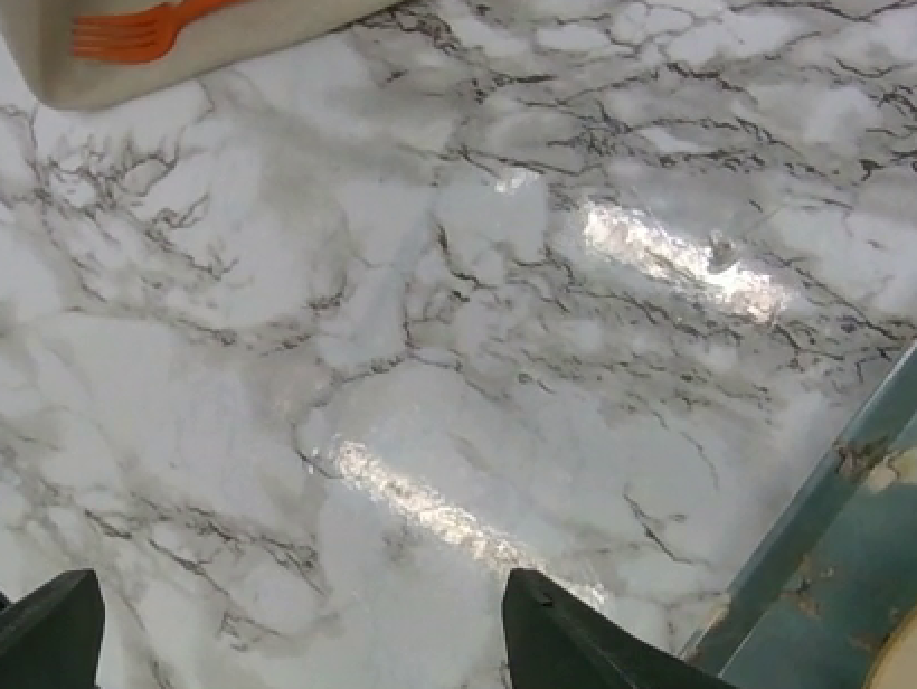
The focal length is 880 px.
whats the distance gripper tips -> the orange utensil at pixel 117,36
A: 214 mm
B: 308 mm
B
